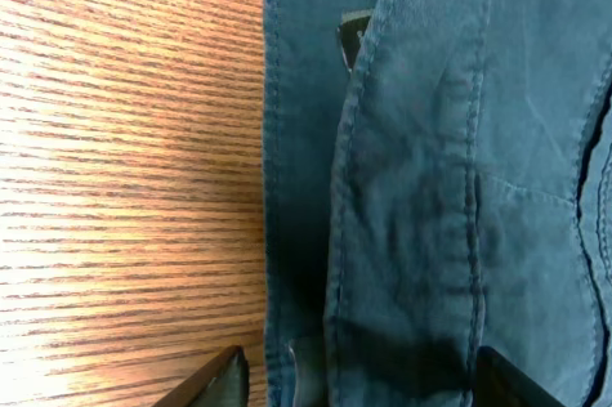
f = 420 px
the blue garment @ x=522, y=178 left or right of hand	right
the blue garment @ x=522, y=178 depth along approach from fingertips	55 mm
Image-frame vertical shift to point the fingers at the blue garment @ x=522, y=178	up
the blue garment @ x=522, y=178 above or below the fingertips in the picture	above
